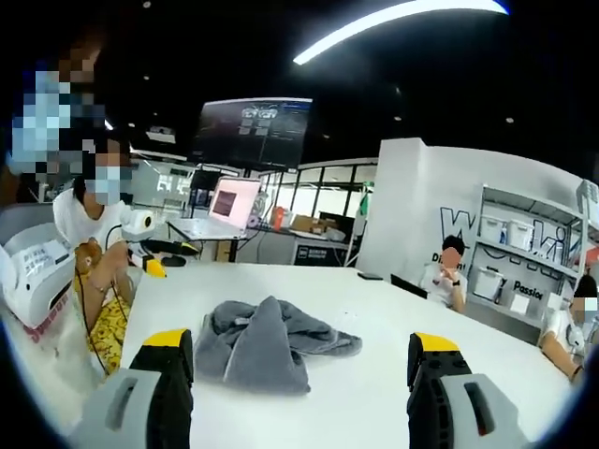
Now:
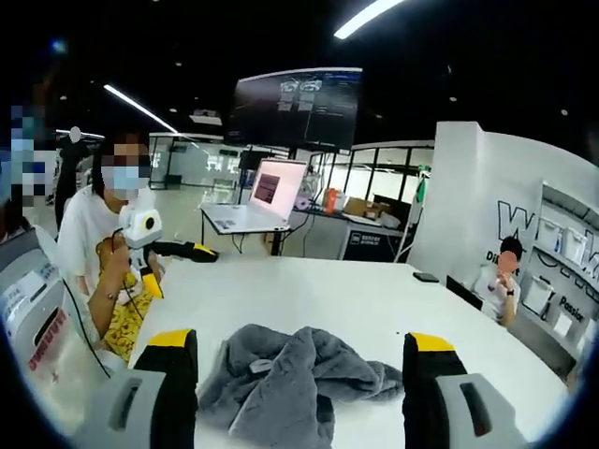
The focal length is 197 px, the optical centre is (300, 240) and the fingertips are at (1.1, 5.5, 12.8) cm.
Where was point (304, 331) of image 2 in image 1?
[269, 299]
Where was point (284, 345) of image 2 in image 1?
[256, 309]
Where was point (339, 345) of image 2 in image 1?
[297, 310]
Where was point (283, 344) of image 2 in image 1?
[255, 309]
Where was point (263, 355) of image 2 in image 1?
[241, 316]
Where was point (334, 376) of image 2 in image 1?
[298, 329]
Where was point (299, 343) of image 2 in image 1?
[268, 306]
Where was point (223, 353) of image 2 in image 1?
[208, 321]
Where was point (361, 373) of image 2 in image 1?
[319, 324]
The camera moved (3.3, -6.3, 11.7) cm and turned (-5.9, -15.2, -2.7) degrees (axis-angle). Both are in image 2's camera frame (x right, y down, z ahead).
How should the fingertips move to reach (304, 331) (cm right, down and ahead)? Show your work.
In image 1: (269, 299)
Lens distortion: too large to triangulate
Estimated depth ≈ 27.1 cm
Right of the camera ≈ 0.5 cm
Down from the camera ≈ 13.5 cm
Offset = (right, down, depth) - fingertips = (0.5, 13.5, 27.1) - (1.1, 5.5, 12.8) = (-0.6, 8.0, 14.3) cm
Is that point where the fingertips would close? no
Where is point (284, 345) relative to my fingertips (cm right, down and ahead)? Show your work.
In image 1: (256, 309)
Lens distortion: too large to triangulate
Estimated depth ≈ 26.1 cm
Right of the camera ≈ -2.3 cm
Down from the camera ≈ 15.5 cm
Offset = (right, down, depth) - fingertips = (-2.3, 15.5, 26.1) - (1.1, 5.5, 12.8) = (-3.4, 10.0, 13.3) cm
Is that point where the fingertips would close? no
